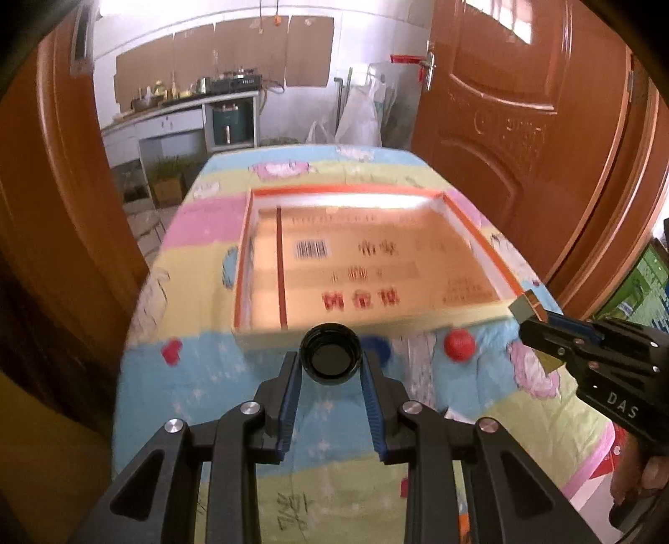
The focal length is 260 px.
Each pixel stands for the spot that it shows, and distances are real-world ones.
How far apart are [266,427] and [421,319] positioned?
0.17 metres

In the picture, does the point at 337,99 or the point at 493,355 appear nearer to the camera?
the point at 493,355

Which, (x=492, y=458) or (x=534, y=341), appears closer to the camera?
(x=492, y=458)

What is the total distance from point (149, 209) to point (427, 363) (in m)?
2.07

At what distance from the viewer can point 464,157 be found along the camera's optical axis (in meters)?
0.70

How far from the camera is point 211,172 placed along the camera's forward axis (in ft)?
1.46

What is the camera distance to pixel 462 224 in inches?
13.09

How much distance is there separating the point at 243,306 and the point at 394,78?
82.13 inches

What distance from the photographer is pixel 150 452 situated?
47 millimetres

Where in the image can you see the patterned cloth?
(201, 377)

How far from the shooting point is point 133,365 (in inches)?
6.77

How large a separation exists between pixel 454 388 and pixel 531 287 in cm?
22.4

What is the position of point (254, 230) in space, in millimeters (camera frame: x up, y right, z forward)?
(76, -95, 298)

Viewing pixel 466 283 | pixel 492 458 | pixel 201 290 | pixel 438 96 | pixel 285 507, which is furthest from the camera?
pixel 438 96

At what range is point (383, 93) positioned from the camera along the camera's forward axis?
112.7 cm

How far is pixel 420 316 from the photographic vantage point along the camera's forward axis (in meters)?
0.20

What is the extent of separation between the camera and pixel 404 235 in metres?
0.32

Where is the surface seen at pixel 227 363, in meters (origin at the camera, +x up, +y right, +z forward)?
(-0.058, -0.085, 0.190)

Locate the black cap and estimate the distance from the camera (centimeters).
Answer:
(331, 355), 12.6 centimeters
